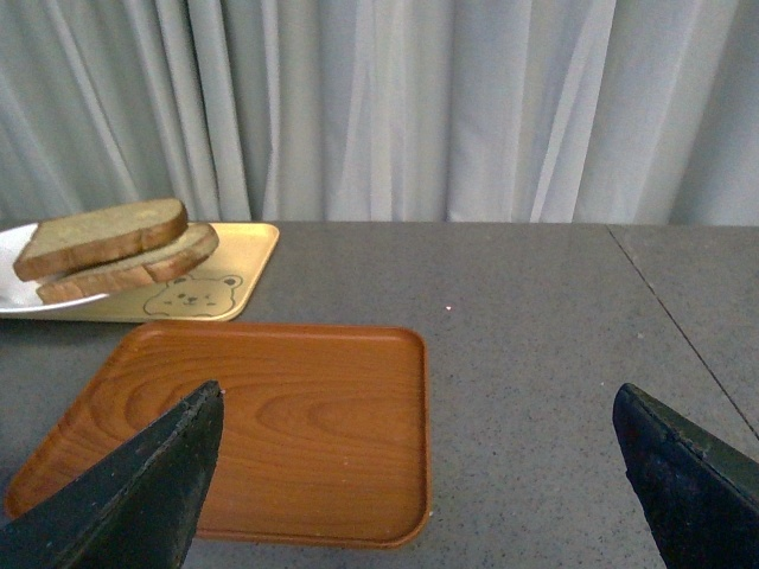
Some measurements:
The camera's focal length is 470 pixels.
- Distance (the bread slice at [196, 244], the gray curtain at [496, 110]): 400 millimetres
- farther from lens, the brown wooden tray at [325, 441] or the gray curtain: The gray curtain
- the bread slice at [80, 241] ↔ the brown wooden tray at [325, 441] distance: 289 millimetres
